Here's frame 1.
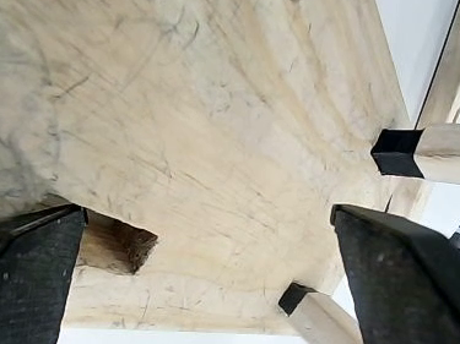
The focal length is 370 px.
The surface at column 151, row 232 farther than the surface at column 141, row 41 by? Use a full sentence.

From the viewpoint, the surface at column 151, row 232 is farther than the surface at column 141, row 41 by approximately 2.6 cm.

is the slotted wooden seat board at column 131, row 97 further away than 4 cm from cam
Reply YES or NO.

YES

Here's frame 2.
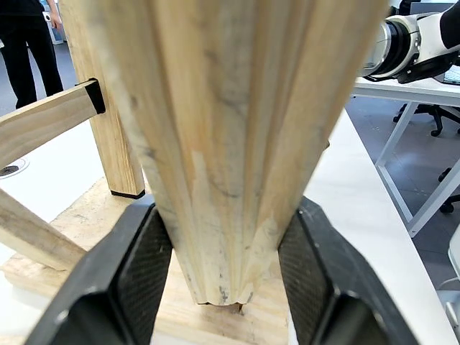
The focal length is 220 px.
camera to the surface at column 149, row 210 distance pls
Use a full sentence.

The image puts the surface at column 149, row 210 at a depth of 7.0 cm.

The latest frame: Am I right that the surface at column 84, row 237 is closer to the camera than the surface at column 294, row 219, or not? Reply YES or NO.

NO

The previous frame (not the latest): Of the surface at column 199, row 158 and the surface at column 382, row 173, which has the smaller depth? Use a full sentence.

Between the surface at column 199, row 158 and the surface at column 382, row 173, the lens is nearest to the surface at column 199, row 158.

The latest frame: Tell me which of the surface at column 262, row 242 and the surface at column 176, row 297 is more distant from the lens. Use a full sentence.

Between the surface at column 262, row 242 and the surface at column 176, row 297, the greater distance from the camera belongs to the surface at column 176, row 297.

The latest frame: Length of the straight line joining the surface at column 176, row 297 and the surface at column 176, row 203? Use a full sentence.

The 3D distance between the surface at column 176, row 297 and the surface at column 176, row 203 comes to 13.7 cm.

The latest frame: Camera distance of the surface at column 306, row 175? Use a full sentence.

Relative to the camera, the surface at column 306, row 175 sits at a depth of 5.9 cm.

